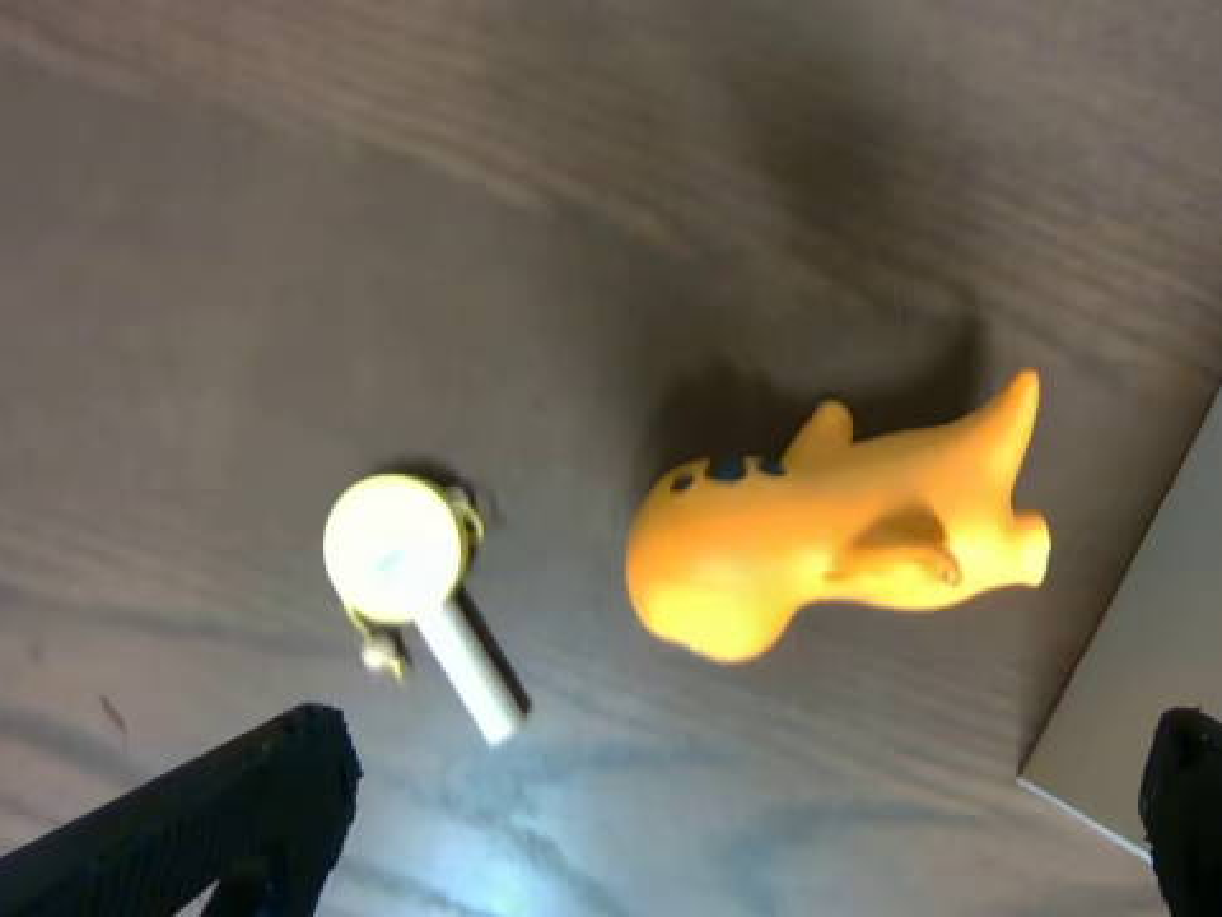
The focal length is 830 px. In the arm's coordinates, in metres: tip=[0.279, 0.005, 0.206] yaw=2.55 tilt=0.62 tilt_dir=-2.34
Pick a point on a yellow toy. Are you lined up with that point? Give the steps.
Yellow toy: at (874, 523)
Where the gripper would land, going straight down: (665, 645)
Offset right in the picture ≈ 0.063 m
Offset up in the picture ≈ 0.039 m
Picture right, in the arm's axes = (cos(yaw), sin(yaw)) = (cos(2.55), sin(2.55)) = (-0.830, 0.558)
Picture up, in the arm's axes = (-sin(yaw), cos(yaw)) = (-0.558, -0.830)
Move = offset right × picture right + offset up × picture up = 0.063 × (-0.830, 0.558) + 0.039 × (-0.558, -0.830) = (-0.074, 0.003) m
Goal = tip + move = (0.279, 0.005) + (-0.074, 0.003) = (0.205, 0.008) m
Distance to move = √((-0.074)² + 0.003²) = 0.074 m
Lined up (within 0.02 m)? 0.074 ≥ 0.02, so no
